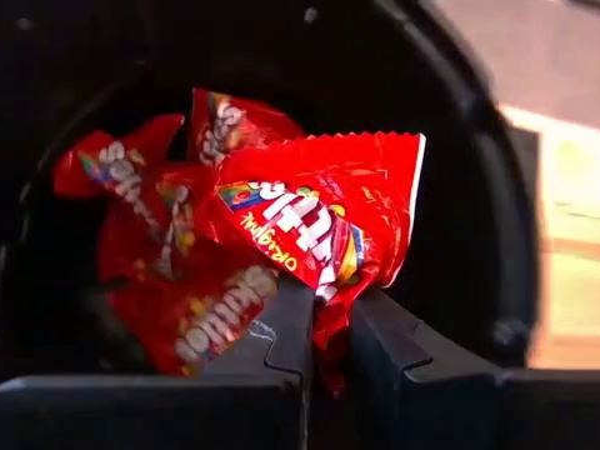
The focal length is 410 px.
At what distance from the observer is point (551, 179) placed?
291 millimetres

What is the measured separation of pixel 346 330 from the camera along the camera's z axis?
90mm

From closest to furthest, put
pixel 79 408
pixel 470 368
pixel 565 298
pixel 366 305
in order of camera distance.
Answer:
1. pixel 79 408
2. pixel 470 368
3. pixel 366 305
4. pixel 565 298

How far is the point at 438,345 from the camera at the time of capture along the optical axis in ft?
0.221

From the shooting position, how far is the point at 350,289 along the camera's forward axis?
0.092 metres

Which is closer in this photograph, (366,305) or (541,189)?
(366,305)

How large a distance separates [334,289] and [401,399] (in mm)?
36

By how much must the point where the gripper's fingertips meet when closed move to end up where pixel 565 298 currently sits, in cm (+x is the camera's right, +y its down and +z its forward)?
(17.6, 3.3, 17.6)

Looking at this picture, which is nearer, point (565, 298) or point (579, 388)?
point (579, 388)

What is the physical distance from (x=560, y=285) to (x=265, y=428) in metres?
0.311

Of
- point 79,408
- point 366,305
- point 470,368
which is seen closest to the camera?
point 79,408

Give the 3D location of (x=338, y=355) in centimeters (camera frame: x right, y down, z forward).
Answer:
(0.9, 3.0, 9.5)

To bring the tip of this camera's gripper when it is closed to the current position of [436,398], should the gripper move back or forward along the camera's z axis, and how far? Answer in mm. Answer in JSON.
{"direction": "back", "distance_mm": 58}

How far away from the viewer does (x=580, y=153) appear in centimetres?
30.3

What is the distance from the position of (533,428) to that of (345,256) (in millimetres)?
60

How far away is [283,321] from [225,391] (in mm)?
41

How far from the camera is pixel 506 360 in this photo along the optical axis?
0.433ft

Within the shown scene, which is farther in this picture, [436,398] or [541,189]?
[541,189]

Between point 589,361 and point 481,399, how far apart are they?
31.2 centimetres

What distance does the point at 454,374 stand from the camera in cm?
5.9

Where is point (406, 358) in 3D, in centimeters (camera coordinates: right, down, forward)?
(1.6, 2.1, 6.3)

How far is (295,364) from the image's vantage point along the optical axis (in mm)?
61

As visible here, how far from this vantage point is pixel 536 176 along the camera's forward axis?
0.942ft

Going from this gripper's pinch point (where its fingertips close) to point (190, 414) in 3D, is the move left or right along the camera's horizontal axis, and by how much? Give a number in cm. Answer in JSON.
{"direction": "left", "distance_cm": 1.8}

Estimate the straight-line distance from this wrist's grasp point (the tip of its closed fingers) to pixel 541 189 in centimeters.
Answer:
24.2

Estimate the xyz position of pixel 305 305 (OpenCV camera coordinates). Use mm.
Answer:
(1, 16, 83)

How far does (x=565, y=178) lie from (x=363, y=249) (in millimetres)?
269
